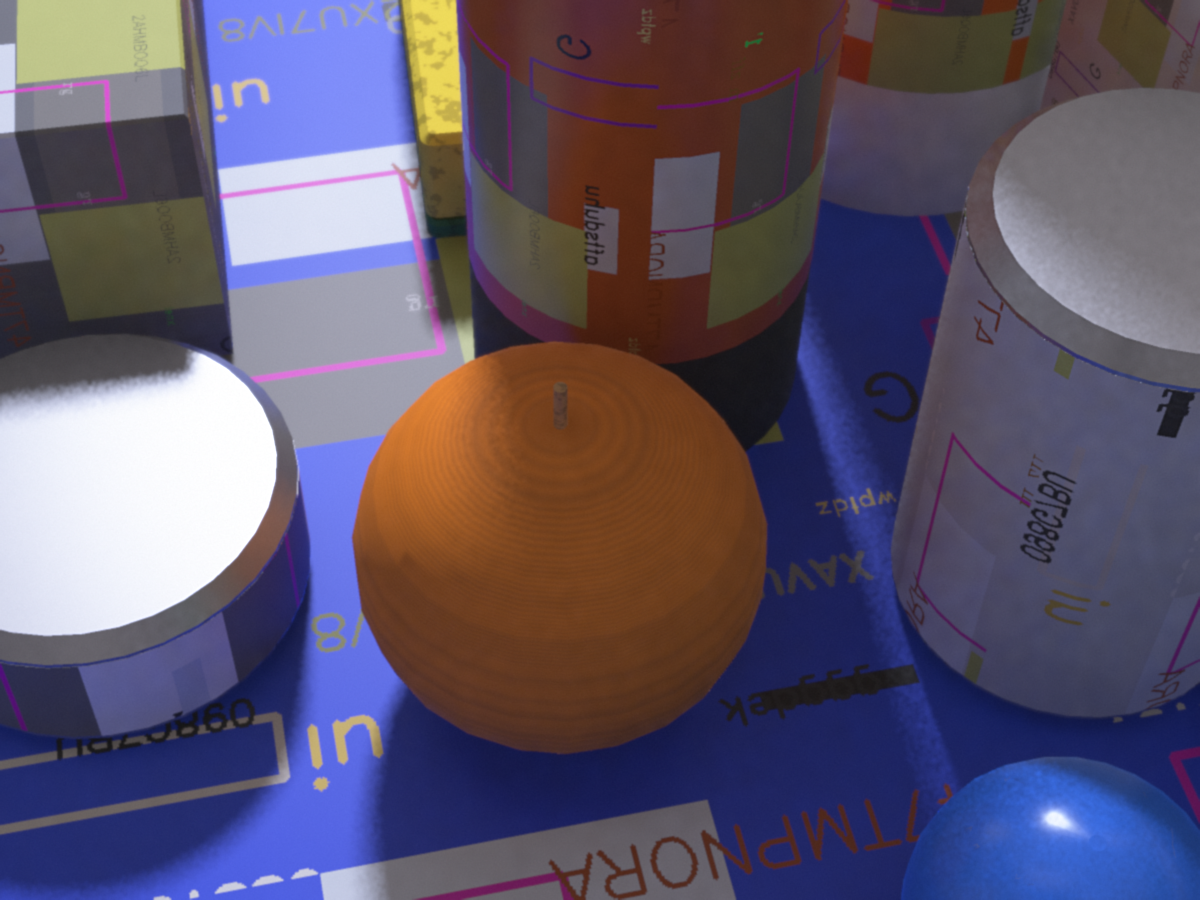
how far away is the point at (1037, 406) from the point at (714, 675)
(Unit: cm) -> Around 8 centimeters
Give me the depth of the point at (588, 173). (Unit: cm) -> Around 37 centimeters
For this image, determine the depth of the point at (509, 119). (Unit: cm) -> Around 37 centimeters
